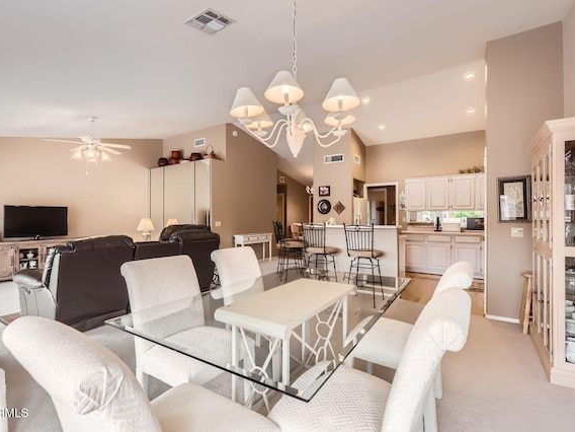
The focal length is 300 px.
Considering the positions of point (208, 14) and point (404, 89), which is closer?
point (208, 14)

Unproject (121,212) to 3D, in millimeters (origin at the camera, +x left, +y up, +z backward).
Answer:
(3959, 84, -7135)

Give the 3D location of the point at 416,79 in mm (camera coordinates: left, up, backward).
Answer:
(-2071, 2191, -4928)

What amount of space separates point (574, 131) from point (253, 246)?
632 centimetres

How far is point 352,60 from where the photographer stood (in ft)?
13.2

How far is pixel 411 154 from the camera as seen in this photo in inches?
287

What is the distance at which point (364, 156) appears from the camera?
7825 mm

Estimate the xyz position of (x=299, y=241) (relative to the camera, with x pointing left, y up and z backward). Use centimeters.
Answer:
(-22, -51, -602)

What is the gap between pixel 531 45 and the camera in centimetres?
358

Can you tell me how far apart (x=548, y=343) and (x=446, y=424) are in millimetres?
1441

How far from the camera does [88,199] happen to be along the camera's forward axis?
660cm

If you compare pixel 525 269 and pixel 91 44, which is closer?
pixel 91 44

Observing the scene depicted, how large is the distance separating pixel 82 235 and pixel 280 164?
5658mm

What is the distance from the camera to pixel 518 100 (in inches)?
144

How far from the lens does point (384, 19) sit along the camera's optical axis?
10.3ft

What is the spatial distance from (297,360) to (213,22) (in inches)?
119

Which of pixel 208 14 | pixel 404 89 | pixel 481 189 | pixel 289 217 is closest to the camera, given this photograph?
pixel 208 14

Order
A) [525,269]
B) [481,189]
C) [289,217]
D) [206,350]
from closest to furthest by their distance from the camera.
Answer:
1. [206,350]
2. [525,269]
3. [481,189]
4. [289,217]

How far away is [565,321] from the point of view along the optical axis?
7.68ft

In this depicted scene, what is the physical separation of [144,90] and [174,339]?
3797 mm

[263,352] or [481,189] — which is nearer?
[263,352]

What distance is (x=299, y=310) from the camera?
1.78m

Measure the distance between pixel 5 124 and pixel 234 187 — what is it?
4.20 m
